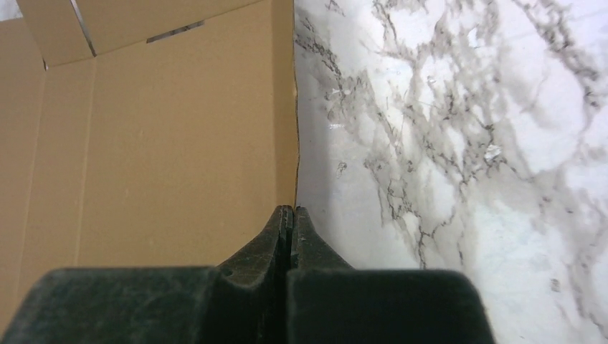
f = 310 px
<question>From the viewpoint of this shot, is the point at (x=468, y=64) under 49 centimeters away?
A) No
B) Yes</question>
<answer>B) Yes</answer>
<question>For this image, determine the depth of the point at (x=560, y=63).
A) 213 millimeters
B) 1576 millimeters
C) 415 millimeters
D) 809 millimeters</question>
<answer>A) 213 millimeters</answer>
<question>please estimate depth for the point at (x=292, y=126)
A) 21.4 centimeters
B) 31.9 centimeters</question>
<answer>A) 21.4 centimeters</answer>
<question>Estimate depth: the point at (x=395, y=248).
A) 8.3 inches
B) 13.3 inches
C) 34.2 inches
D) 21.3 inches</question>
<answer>A) 8.3 inches</answer>
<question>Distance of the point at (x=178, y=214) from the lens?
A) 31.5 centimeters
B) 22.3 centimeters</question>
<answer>B) 22.3 centimeters</answer>
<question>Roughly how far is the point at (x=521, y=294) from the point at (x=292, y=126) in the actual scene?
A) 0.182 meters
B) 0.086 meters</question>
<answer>A) 0.182 meters</answer>
